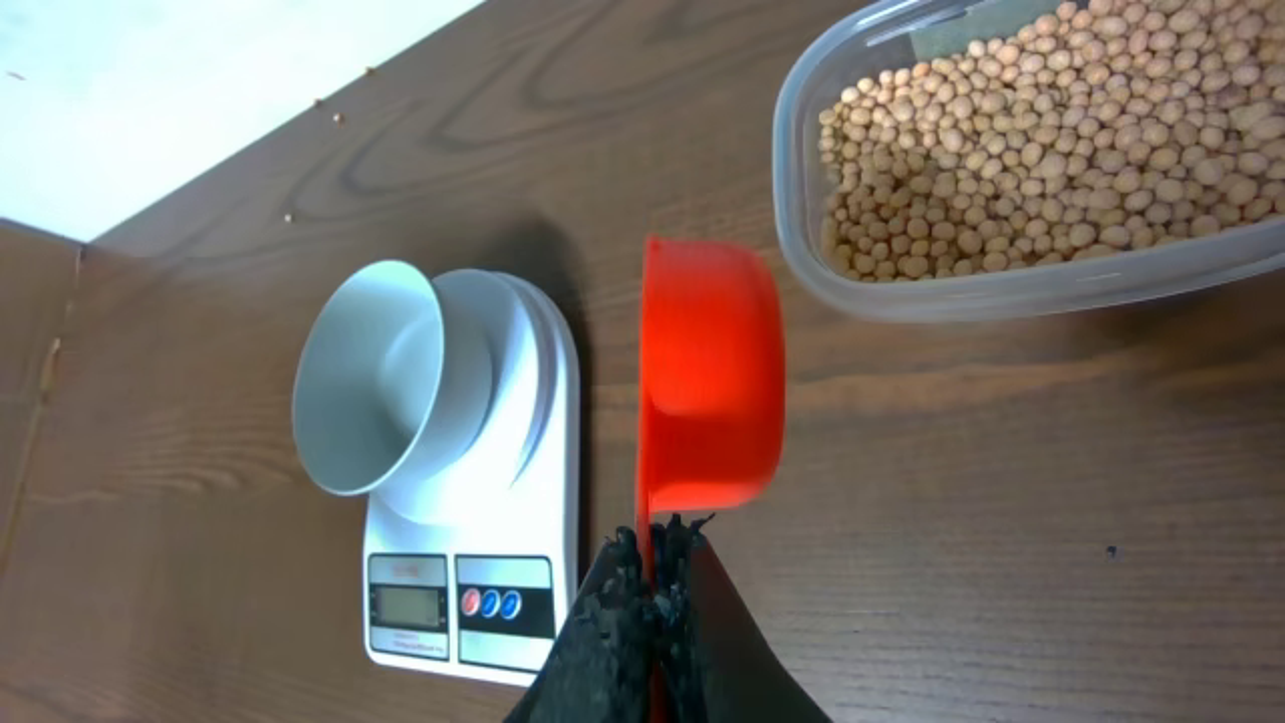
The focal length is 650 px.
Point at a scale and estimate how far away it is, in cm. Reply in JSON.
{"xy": [470, 579], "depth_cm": 34.0}
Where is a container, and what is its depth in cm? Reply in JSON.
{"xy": [978, 300], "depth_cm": 19.2}
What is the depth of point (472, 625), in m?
0.336
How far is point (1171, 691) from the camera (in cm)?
20.2
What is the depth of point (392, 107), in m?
0.527
